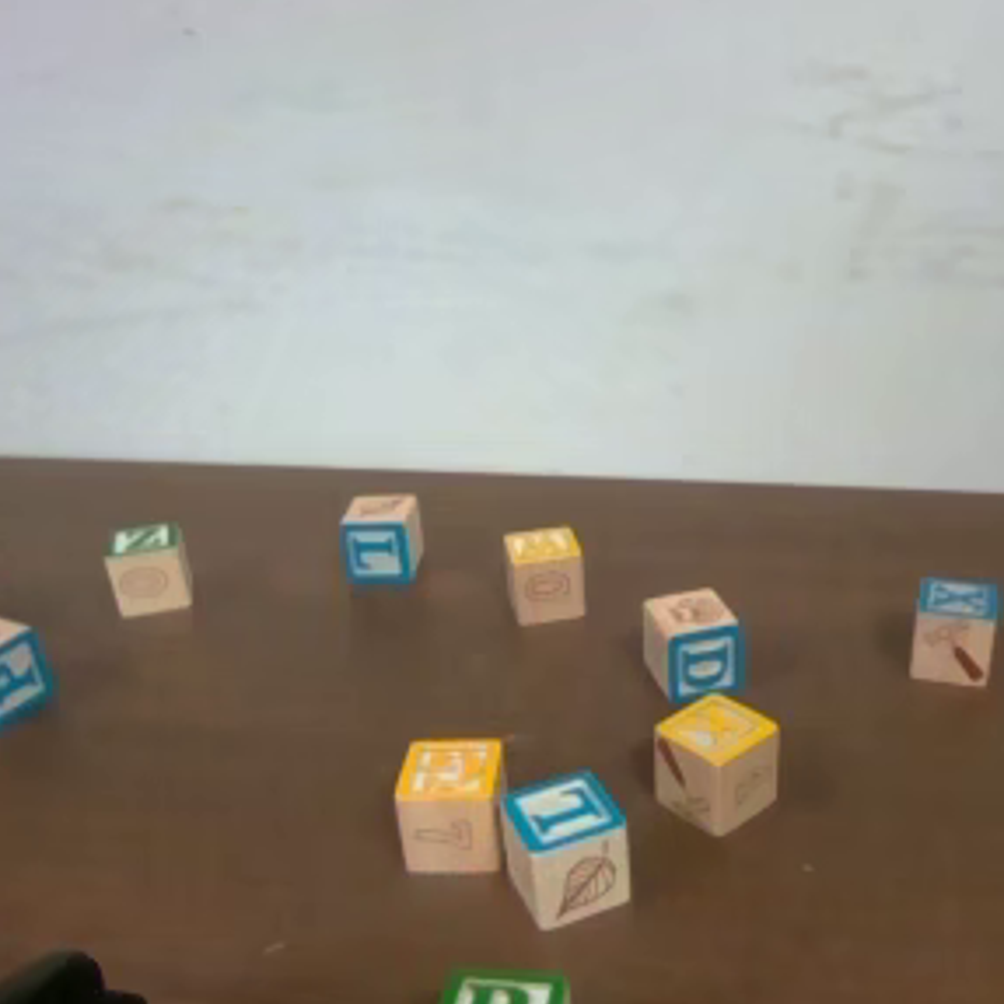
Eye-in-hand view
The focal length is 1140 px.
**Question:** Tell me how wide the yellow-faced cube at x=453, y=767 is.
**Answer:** around 3.1 cm

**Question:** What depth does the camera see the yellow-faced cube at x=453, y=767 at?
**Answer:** around 35.9 cm

